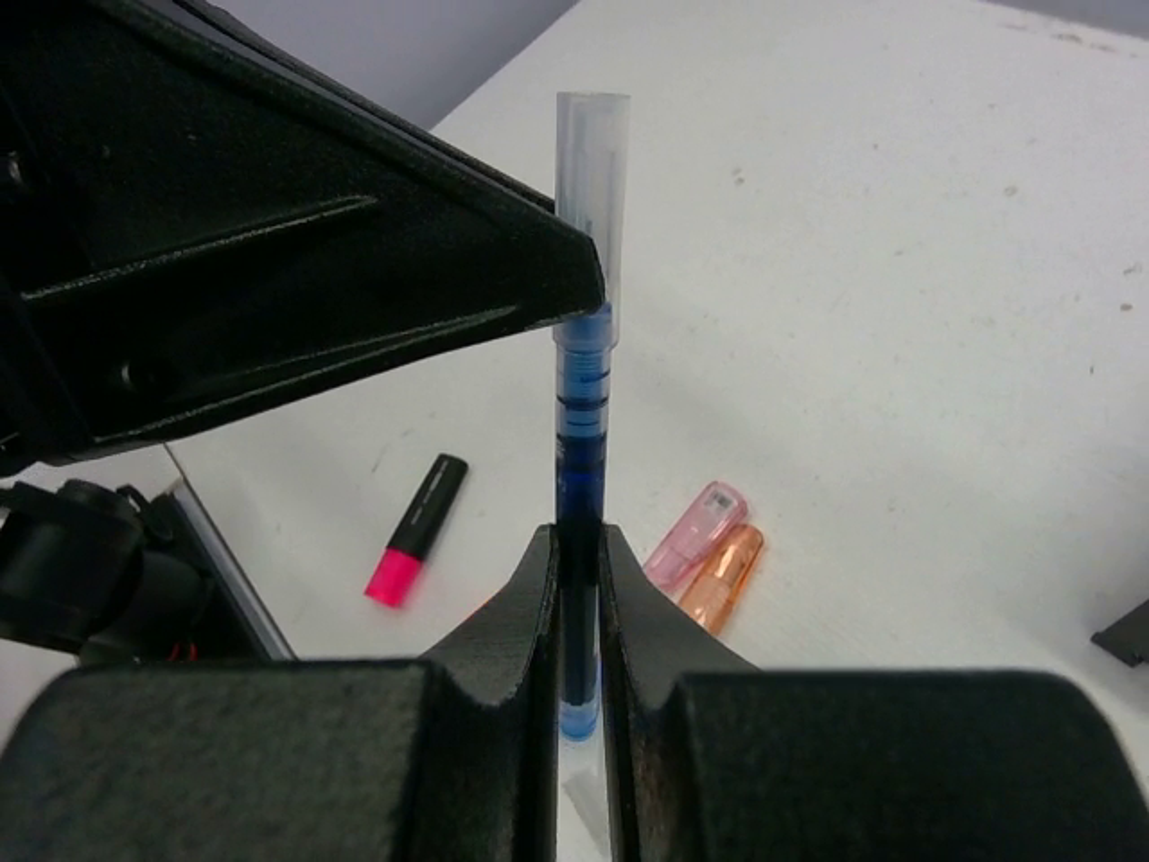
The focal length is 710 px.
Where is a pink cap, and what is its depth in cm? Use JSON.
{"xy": [392, 579], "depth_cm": 43.7}
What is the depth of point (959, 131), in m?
0.493
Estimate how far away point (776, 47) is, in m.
0.588
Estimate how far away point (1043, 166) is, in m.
0.460
